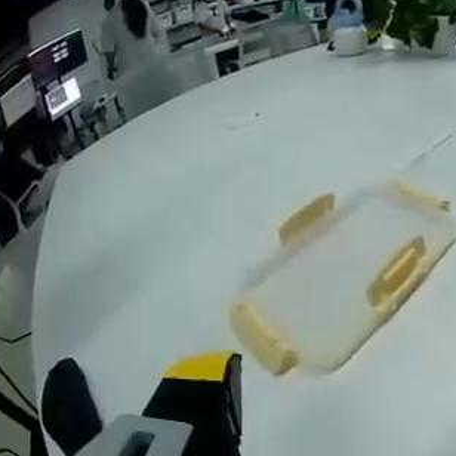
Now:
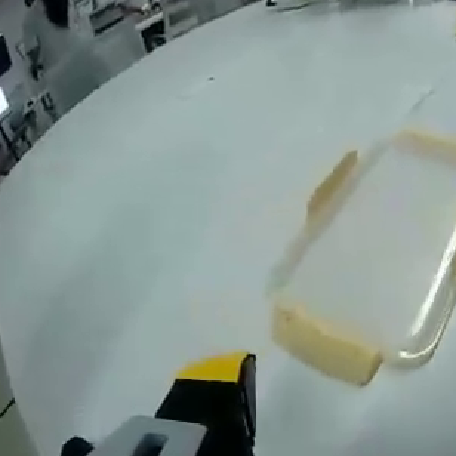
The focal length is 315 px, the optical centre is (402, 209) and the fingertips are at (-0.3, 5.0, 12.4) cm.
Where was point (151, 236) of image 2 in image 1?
[171, 236]
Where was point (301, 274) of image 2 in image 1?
[264, 287]
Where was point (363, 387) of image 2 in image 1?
[279, 376]
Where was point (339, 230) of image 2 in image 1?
[303, 262]
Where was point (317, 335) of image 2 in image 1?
[257, 327]
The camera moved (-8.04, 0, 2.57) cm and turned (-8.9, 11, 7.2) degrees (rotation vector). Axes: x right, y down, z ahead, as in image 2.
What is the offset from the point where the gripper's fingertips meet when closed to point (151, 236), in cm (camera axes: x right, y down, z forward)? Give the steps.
Same point in image 1: (171, 236)
Lens distortion: noticeable, but triangulation still works here
With the camera's turn undone = (171, 236) rotated by (8.9, -11, -7.2) degrees = (68, 225)
Shift in x = 68 - 151 = -83 px
Pixels from centre = 68 - 402 = -334 px
Depth = (focal length × move right - pixels from centre × move ahead) / shift = (315 × (-8.04) - (-334) × 2.57) / (-83) = (-2532.6 - (-858.38)) / (-83) = -1674.22 / (-83) = 20.2 cm
Right of the camera ≈ -21.2 cm
Down from the camera ≈ 2.2 cm
From the fingertips = (right, down, depth) - fingertips = (-21.2, 2.2, 20.2) - (-0.3, 5.0, 12.4) = (-20.9, -2.8, 7.8) cm
Would the fingertips close on that exact spot? no
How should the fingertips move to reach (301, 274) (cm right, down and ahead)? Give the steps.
Same point in image 1: (264, 287)
Lens distortion: too large to triangulate
Depth ≈ 18.9 cm
Right of the camera ≈ -6.4 cm
Down from the camera ≈ 4.1 cm
From the fingertips = (right, down, depth) - fingertips = (-6.4, 4.1, 18.9) - (-0.3, 5.0, 12.4) = (-6.1, -0.9, 6.5) cm
Would the fingertips close on that exact spot? no
